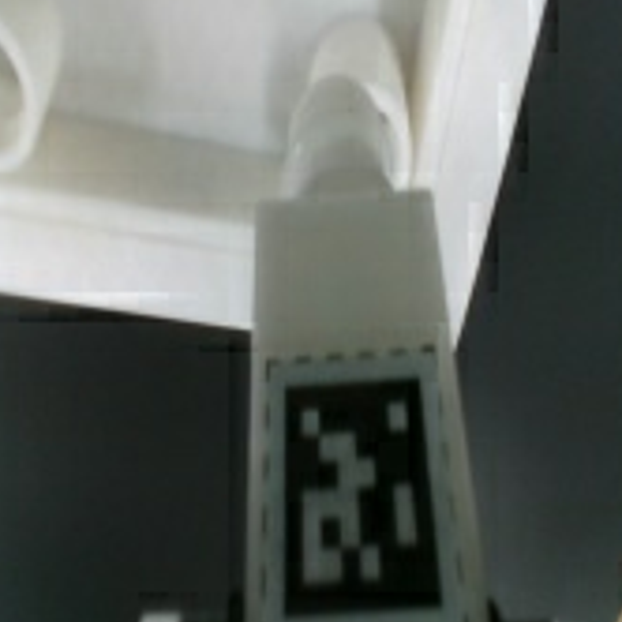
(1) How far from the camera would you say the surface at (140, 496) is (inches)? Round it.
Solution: I'd estimate 12 in.
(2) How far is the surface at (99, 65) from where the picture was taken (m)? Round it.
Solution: That's 0.20 m.
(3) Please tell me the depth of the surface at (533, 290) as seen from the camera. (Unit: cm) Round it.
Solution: The camera is 25 cm from the surface at (533, 290).
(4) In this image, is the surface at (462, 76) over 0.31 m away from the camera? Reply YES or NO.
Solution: NO
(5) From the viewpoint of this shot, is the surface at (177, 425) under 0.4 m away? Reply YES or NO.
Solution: YES
